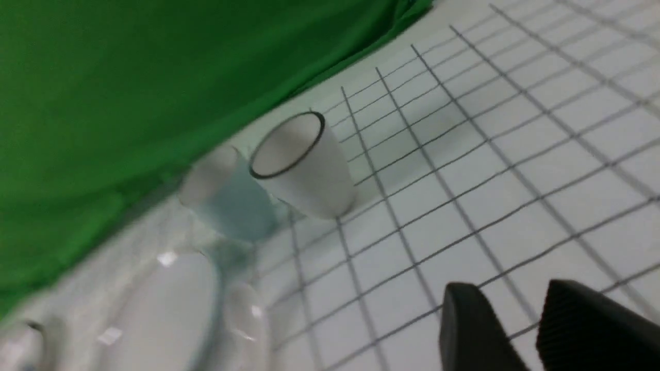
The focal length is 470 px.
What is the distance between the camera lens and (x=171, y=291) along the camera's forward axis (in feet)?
1.602

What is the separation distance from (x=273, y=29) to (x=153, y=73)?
0.169 m

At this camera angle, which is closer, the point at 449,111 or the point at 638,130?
the point at 638,130

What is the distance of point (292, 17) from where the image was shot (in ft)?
1.968

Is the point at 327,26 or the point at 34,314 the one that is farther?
the point at 34,314

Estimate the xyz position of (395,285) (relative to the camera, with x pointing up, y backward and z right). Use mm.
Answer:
(-64, -327, 39)

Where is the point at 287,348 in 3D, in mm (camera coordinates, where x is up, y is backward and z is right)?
(-116, -352, -39)

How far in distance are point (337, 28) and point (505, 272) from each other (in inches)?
17.01

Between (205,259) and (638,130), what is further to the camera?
(205,259)

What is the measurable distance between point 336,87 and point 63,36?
0.342m

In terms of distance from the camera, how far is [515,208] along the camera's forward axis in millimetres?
311

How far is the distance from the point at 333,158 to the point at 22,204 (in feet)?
1.827

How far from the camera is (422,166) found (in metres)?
0.395

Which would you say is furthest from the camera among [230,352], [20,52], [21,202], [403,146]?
[21,202]

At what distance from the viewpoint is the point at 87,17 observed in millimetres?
571

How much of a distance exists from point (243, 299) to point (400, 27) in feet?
1.332

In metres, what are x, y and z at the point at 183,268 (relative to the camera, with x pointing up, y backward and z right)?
(-0.078, -0.492, -0.164)

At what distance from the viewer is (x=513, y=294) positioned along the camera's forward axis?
0.270 metres

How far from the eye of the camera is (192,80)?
0.631m

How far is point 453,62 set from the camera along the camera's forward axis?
0.487 m

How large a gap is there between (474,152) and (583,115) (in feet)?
0.263

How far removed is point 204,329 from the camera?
0.400 m

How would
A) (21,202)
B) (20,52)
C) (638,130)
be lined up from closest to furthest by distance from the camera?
(638,130), (20,52), (21,202)
